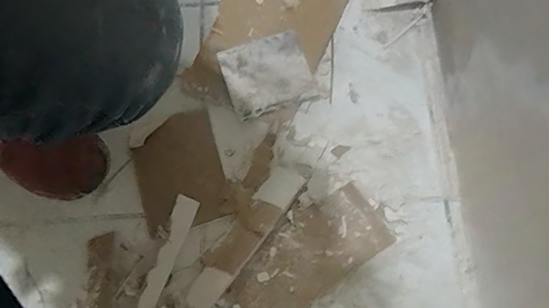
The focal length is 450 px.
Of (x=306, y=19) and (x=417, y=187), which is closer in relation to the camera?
(x=417, y=187)

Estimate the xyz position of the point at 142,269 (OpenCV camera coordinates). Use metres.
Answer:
(-0.157, 0.137, 0.534)

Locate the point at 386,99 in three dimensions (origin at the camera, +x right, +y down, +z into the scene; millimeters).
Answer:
(150, -73, 603)

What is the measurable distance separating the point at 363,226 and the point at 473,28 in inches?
10.19

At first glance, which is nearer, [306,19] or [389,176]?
[389,176]

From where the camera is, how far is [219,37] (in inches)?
24.74

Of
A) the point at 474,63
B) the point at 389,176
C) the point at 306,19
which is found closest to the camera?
the point at 474,63

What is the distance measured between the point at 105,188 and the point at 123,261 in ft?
0.326

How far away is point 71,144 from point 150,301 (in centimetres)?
20.9

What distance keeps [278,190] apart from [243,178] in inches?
1.89

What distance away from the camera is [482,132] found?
20.01 inches

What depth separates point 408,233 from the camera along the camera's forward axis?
545mm

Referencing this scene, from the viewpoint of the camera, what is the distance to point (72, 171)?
53.4cm

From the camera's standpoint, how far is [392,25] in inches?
24.73

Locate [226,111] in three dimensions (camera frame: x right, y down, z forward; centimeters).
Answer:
(-6.4, -5.7, 60.1)

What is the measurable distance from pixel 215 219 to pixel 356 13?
350mm

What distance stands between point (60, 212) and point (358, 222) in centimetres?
36.7

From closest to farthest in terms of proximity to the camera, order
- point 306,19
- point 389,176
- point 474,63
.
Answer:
point 474,63
point 389,176
point 306,19

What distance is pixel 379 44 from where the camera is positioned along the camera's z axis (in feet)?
2.059

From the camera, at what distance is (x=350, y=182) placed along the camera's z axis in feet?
1.848

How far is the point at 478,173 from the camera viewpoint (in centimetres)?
52.3

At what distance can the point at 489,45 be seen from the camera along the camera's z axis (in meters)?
0.477

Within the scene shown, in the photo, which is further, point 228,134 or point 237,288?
point 228,134
